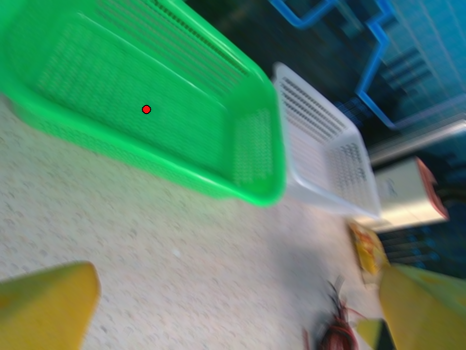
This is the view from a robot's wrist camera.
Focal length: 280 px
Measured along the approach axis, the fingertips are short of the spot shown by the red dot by 341 millimetres.
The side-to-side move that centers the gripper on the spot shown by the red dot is 133 millimetres left.
